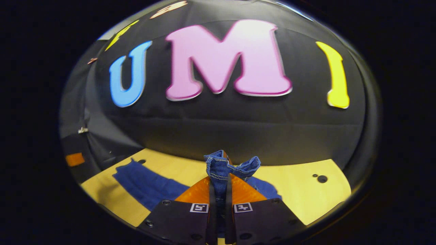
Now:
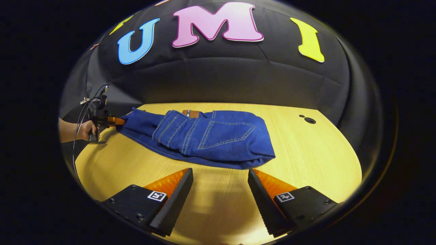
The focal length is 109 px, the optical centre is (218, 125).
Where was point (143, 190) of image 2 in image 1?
on the gripper
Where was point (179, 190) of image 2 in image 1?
on the gripper
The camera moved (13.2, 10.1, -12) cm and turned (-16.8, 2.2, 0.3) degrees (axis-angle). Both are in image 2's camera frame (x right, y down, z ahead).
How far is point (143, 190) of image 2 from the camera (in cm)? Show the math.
Same point in image 1: it moves with the camera, so can't triangulate
Estimated depth: about 6.3 cm
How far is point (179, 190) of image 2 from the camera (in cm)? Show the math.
Same point in image 1: it moves with the camera, so can't triangulate
Estimated depth: about 8.5 cm
